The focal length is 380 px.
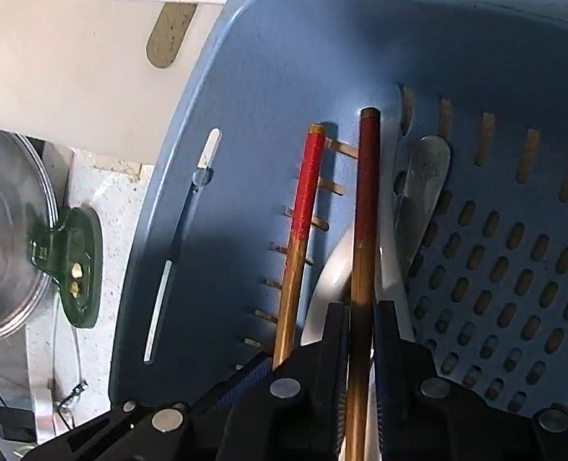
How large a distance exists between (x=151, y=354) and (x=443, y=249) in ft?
0.43

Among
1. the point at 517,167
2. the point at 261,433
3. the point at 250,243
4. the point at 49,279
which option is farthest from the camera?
the point at 49,279

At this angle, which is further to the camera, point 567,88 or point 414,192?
point 414,192

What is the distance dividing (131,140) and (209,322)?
146mm

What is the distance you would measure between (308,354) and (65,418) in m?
0.55

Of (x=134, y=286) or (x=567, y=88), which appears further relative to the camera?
(x=134, y=286)

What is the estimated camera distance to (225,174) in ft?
0.48

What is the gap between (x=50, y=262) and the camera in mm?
401

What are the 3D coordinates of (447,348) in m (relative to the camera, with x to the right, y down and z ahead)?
(0.059, 0.045, 0.129)

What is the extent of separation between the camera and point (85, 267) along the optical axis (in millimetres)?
360

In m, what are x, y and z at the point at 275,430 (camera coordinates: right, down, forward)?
(-0.003, 0.039, 0.067)

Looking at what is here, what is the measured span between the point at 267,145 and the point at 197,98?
37 mm

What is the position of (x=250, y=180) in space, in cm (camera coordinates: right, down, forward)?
(-1.4, -2.0, 15.5)

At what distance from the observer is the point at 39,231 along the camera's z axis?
40.7 cm

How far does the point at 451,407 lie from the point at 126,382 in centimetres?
14.7

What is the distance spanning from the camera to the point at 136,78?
0.766 feet

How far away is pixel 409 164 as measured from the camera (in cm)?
14.1

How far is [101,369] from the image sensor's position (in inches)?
14.04

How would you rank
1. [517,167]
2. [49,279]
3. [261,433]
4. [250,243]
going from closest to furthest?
[261,433], [517,167], [250,243], [49,279]

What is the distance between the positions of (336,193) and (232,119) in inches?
2.17

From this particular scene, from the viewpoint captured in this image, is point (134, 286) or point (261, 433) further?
point (134, 286)

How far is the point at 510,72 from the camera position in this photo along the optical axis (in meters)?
0.08

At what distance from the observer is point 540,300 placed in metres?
0.11
